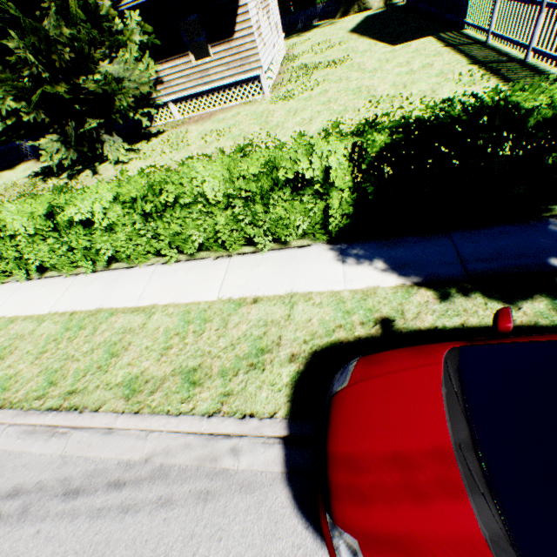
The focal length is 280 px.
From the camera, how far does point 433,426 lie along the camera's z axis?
211 cm

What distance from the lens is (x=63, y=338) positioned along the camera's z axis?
5.30 metres

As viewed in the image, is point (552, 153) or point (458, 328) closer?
point (458, 328)

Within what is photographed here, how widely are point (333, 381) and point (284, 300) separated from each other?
188 centimetres

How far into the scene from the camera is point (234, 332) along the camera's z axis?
440cm

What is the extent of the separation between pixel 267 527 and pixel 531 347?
292cm

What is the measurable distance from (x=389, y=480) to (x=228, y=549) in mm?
1937

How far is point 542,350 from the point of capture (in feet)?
6.65

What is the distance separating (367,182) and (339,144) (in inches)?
28.5

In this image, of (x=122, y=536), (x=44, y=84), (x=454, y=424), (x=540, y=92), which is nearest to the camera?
(x=454, y=424)

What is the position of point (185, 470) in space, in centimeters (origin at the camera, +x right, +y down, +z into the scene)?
(-112, 231, 335)

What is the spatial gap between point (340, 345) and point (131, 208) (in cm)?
475

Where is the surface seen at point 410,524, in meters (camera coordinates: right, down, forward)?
(0.87, 1.63, 1.85)

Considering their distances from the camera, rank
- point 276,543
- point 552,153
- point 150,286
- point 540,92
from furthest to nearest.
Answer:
point 150,286
point 552,153
point 540,92
point 276,543

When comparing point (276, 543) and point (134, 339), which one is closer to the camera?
point (276, 543)

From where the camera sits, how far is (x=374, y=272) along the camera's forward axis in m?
4.52

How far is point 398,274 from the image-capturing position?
438 cm

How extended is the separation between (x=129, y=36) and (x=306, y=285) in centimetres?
1209

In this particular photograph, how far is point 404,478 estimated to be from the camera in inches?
78.7

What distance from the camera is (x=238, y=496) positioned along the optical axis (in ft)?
10.00

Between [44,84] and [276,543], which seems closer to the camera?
[276,543]

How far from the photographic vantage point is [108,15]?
975 centimetres

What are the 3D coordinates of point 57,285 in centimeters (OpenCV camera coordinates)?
(-527, 16, 665)
